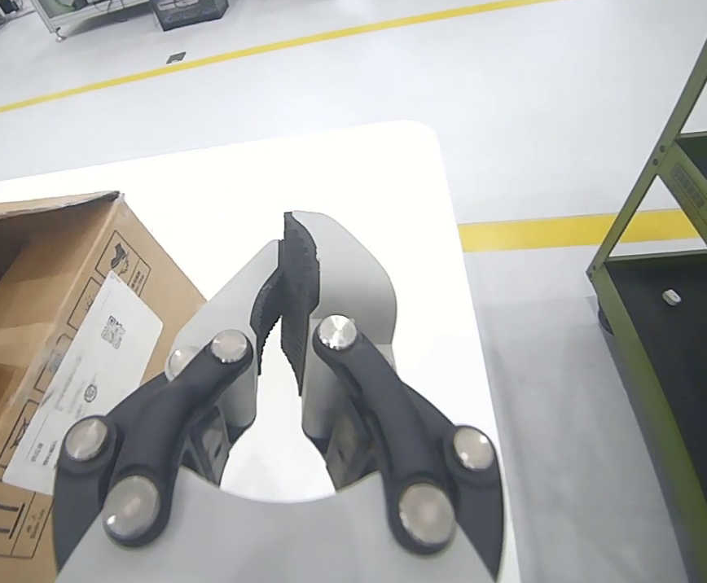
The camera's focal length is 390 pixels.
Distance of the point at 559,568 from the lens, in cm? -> 75.1 centimetres
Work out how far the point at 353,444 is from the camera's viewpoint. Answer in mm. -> 85 millimetres
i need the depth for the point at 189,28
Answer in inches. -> 88.0 inches
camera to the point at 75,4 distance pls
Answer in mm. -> 2447 millimetres
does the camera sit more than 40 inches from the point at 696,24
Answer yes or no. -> Yes
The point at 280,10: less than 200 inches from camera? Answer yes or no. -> Yes
